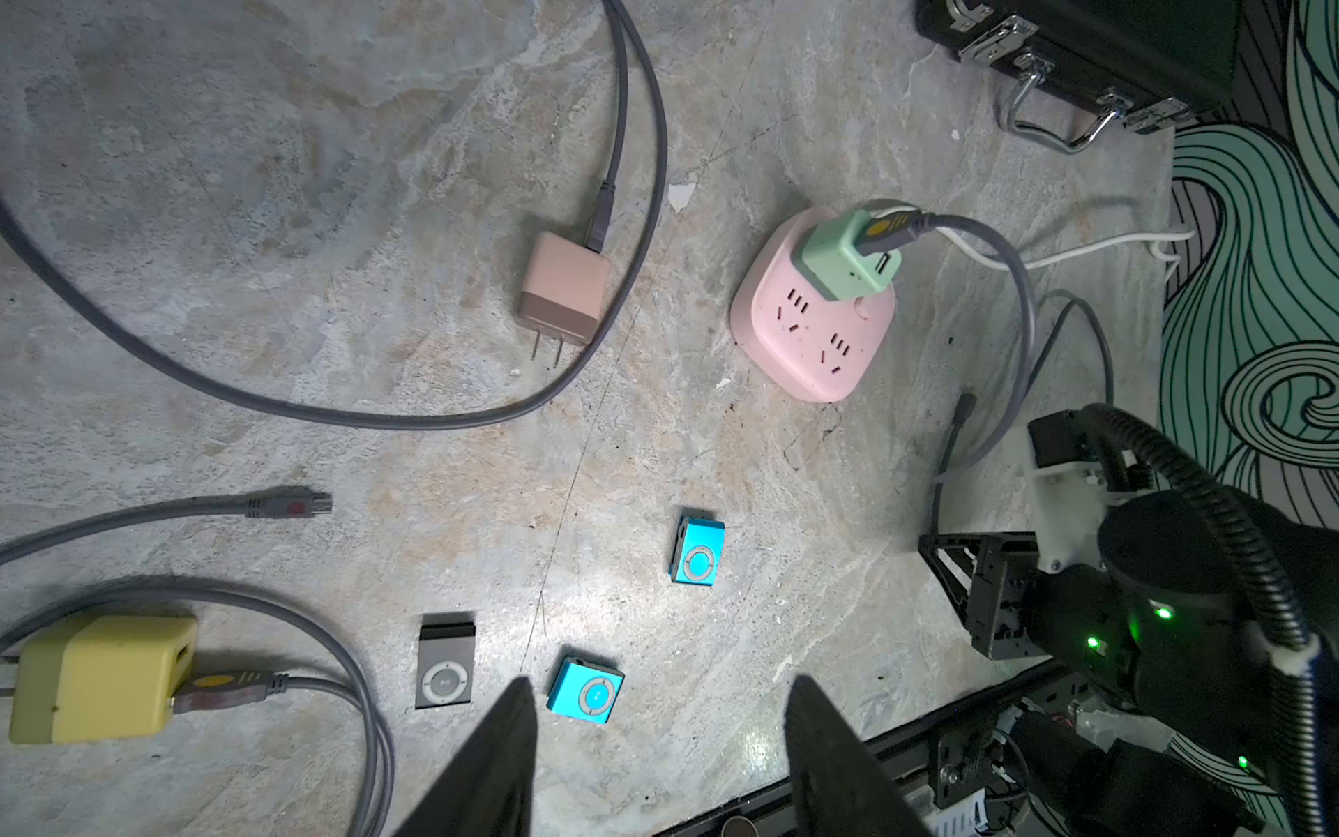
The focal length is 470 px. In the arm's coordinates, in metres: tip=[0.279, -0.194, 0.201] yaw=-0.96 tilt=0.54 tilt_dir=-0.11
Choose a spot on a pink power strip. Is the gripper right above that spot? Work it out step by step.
Pink power strip: at (811, 333)
Going straight down, the gripper lands at: (539, 497)
Error right in the picture ~ 0.166 m
Error up in the picture ~ 0.091 m
Picture right, in the arm's axes = (cos(yaw), sin(yaw)) = (cos(-0.96), sin(-0.96)) = (0.574, -0.819)
Picture up, in the arm's axes = (-sin(yaw), cos(yaw)) = (0.819, 0.574)
Move = error right * picture right + error up * picture up = 0.166 * (0.574, -0.819) + 0.091 * (0.819, 0.574) = (0.170, -0.084) m
Target = tip + move = (0.279, -0.194) + (0.170, -0.084) = (0.449, -0.278) m
Length of the move = sqrt(0.170**2 + (-0.084)**2) = 0.190 m
Lined up (within 0.02 m)? 0.190 >= 0.02, so no
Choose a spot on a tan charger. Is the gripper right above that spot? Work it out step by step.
Tan charger: at (561, 289)
Going straight down, the gripper lands at: (539, 497)
Error right in the picture ~ 0.010 m
Error up in the picture ~ 0.107 m
Picture right, in the arm's axes = (cos(yaw), sin(yaw)) = (cos(-0.96), sin(-0.96)) = (0.574, -0.819)
Picture up, in the arm's axes = (-sin(yaw), cos(yaw)) = (0.819, 0.574)
Move = error right * picture right + error up * picture up = 0.010 * (0.574, -0.819) + 0.107 * (0.819, 0.574) = (0.093, 0.053) m
Target = tip + move = (0.279, -0.194) + (0.093, 0.053) = (0.372, -0.141) m
Length of the move = sqrt(0.093**2 + 0.053**2) = 0.107 m
Lined up (within 0.02 m)? 0.107 >= 0.02, so no
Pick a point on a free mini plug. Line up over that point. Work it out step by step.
Free mini plug: at (289, 503)
Going straight down, the gripper lands at: (539, 497)
Error right in the picture ~ -0.118 m
Error up in the picture ~ 0.008 m
Picture right, in the arm's axes = (cos(yaw), sin(yaw)) = (cos(-0.96), sin(-0.96)) = (0.574, -0.819)
Picture up, in the arm's axes = (-sin(yaw), cos(yaw)) = (0.819, 0.574)
Move = error right * picture right + error up * picture up = -0.118 * (0.574, -0.819) + 0.008 * (0.819, 0.574) = (-0.061, 0.101) m
Target = tip + move = (0.279, -0.194) + (-0.061, 0.101) = (0.218, -0.093) m
Length of the move = sqrt((-0.061)**2 + 0.101**2) = 0.118 m
Lined up to begin with (within 0.02 m)? 0.118 >= 0.02, so no
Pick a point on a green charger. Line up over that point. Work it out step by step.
Green charger: at (844, 253)
Going straight down, the gripper lands at: (539, 497)
Error right in the picture ~ 0.152 m
Error up in the picture ~ 0.125 m
Picture right, in the arm's axes = (cos(yaw), sin(yaw)) = (cos(-0.96), sin(-0.96)) = (0.574, -0.819)
Picture up, in the arm's axes = (-sin(yaw), cos(yaw)) = (0.819, 0.574)
Move = error right * picture right + error up * picture up = 0.152 * (0.574, -0.819) + 0.125 * (0.819, 0.574) = (0.190, -0.053) m
Target = tip + move = (0.279, -0.194) + (0.190, -0.053) = (0.469, -0.247) m
Length of the move = sqrt(0.190**2 + (-0.053)**2) = 0.197 m
Lined up to begin with (within 0.02 m)? 0.197 >= 0.02, so no
